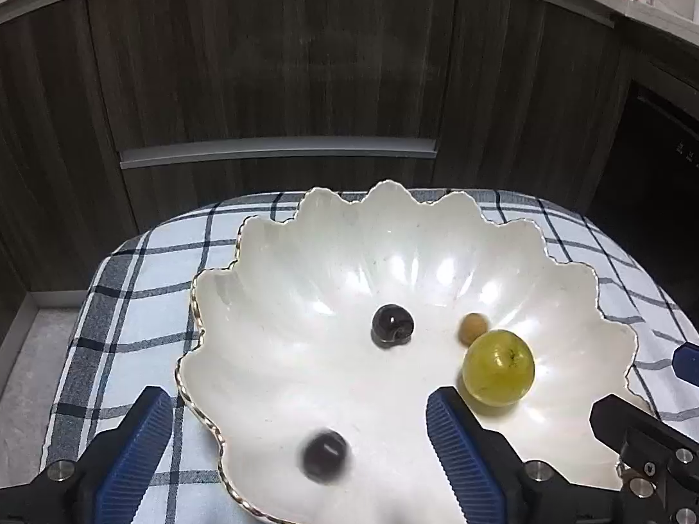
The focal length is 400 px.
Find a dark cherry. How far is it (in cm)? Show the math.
Location: (391, 324)
Opposite edges: (371, 325), (413, 325)
Span in pixels = 413 − 371 = 42 px
Physical span ≈ 2.9 cm
Depth = focal length × physical span ÷ span in pixels = 400 × 2.9 ÷ 42 = 27.6 cm
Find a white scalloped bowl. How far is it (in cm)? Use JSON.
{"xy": [287, 361], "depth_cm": 25.9}
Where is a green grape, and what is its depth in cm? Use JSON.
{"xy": [497, 370], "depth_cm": 20.8}
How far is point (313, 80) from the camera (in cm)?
58.4
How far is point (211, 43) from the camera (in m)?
0.53
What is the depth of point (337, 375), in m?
0.26
